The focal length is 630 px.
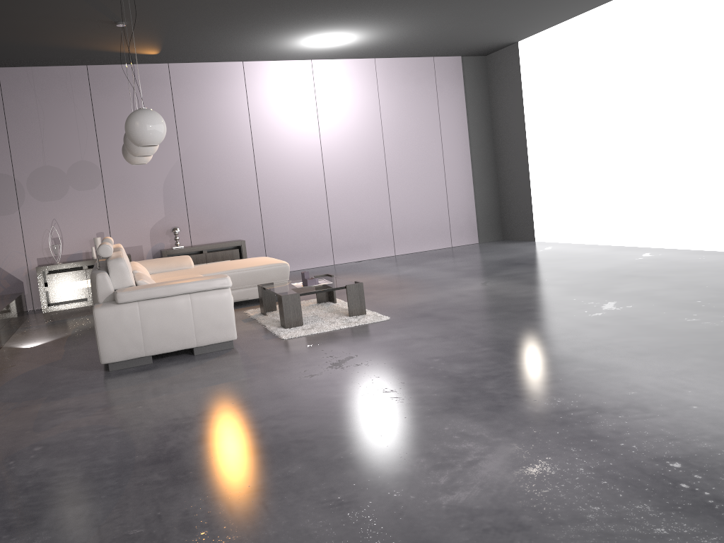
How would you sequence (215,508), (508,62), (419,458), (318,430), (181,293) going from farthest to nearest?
(508,62)
(181,293)
(318,430)
(419,458)
(215,508)

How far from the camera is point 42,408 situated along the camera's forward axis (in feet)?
11.7

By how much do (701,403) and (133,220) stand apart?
721cm

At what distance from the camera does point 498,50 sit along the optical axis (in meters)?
9.81

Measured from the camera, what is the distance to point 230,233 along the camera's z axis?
8700 millimetres

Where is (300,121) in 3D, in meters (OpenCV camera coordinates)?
(-0.88, -1.72, 9.02)

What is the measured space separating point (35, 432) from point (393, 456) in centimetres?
193

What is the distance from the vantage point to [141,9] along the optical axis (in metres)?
6.03

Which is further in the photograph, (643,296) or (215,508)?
(643,296)

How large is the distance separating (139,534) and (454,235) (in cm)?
834

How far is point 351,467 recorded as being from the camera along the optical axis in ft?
7.77

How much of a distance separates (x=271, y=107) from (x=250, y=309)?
3706 millimetres

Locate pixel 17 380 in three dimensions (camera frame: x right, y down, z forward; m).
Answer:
(-2.36, 0.96, 4.29)

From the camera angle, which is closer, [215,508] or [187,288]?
[215,508]

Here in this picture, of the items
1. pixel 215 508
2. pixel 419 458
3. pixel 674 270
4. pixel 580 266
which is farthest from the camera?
pixel 580 266

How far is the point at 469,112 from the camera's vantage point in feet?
33.0

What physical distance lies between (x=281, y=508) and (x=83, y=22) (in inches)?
225

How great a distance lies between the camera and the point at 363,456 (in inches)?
96.8

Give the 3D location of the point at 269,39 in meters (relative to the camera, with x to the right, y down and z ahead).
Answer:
(-1.13, -2.46, 7.68)

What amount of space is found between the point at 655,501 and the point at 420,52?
27.1 feet

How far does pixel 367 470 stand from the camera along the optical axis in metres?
2.33

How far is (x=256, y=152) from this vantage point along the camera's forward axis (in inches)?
346

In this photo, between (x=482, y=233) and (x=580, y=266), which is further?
(x=482, y=233)
